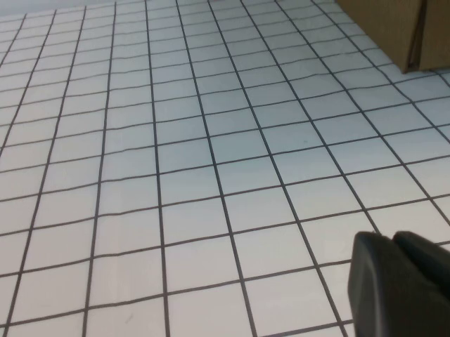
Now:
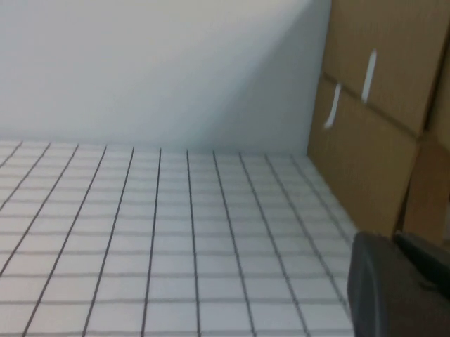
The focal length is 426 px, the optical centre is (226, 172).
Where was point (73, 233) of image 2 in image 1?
[68, 97]
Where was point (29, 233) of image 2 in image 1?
[23, 104]
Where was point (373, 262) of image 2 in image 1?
on the gripper
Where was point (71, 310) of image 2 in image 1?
[81, 168]
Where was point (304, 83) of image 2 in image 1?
out of view
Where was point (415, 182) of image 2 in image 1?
out of view
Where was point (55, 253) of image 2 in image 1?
[54, 118]
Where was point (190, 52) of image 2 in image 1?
out of view
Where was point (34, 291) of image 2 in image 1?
[40, 156]
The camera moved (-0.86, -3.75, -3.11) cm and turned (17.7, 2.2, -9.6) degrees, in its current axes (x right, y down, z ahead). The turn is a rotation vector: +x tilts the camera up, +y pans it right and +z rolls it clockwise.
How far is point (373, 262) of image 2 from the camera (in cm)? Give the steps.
In image 1: it moves with the camera, so can't triangulate
Depth by eye ~ 9.7 cm
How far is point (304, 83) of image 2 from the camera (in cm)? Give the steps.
In image 1: out of view, so can't triangulate
Depth by eye ~ 74.6 cm
